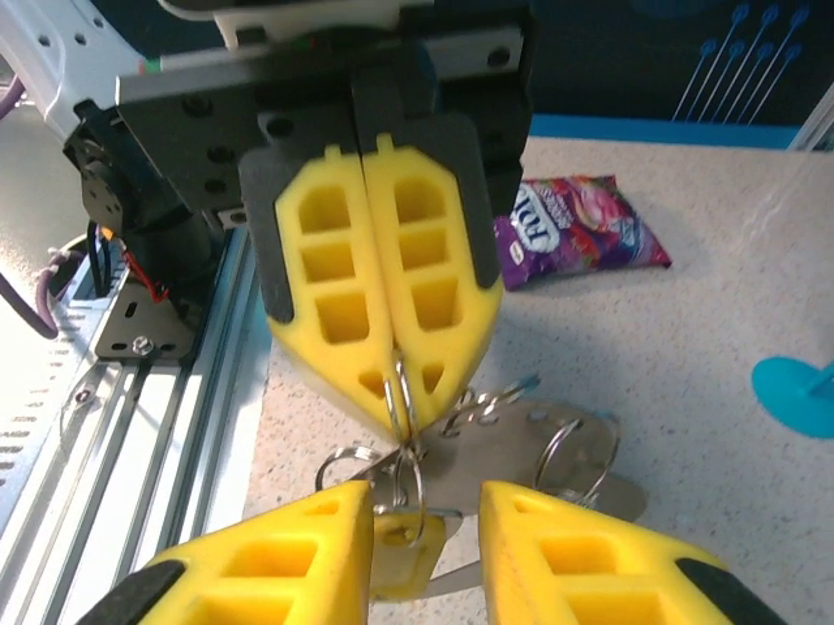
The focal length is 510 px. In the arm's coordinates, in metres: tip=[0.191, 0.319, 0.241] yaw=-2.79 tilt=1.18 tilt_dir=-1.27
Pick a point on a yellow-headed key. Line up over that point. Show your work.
Yellow-headed key: at (398, 537)
Going straight down, the gripper lands at: (415, 545)
Gap right in the image ≈ -0.004 m
Gap up in the image ≈ 0.004 m
Image right, in the arm's axes = (cos(yaw), sin(yaw)) = (cos(-2.79), sin(-2.79)) = (-0.939, -0.344)
Image up, in the arm's axes = (-sin(yaw), cos(yaw)) = (0.344, -0.939)
Move = gap right × image right + gap up × image up = -0.004 × (-0.939, -0.344) + 0.004 × (0.344, -0.939) = (0.005, -0.002) m
Target = tip + move = (0.191, 0.319) + (0.005, -0.002) = (0.196, 0.317) m
Distance to move = √(0.005² + (-0.002)²) = 0.005 m
Already lined up (within 0.02 m)? 0.005 < 0.02, so yes
